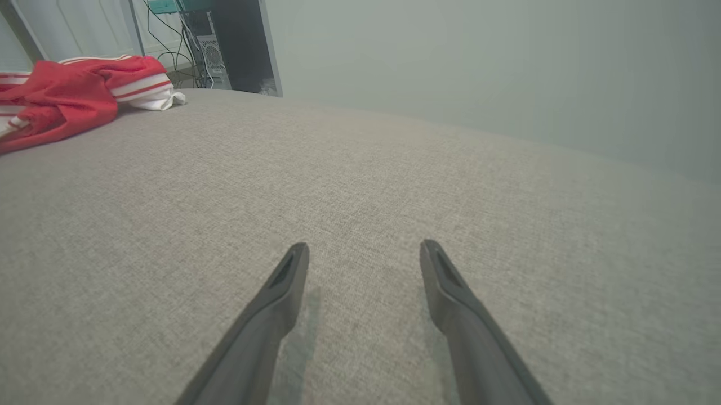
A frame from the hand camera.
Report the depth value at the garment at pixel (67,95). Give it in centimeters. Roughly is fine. About 29 cm
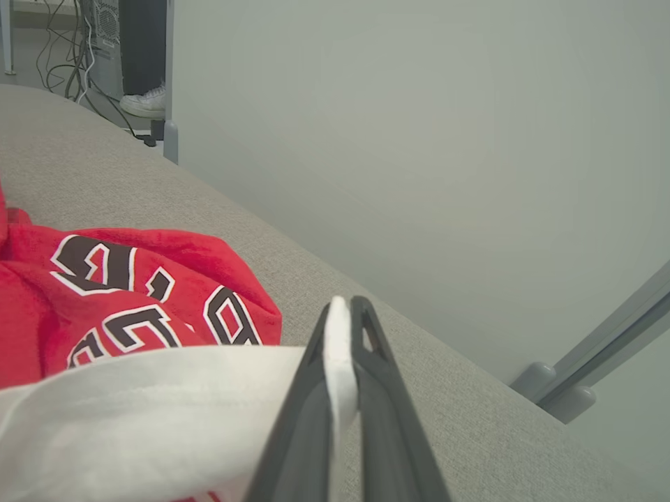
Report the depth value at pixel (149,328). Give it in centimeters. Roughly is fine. About 17 cm
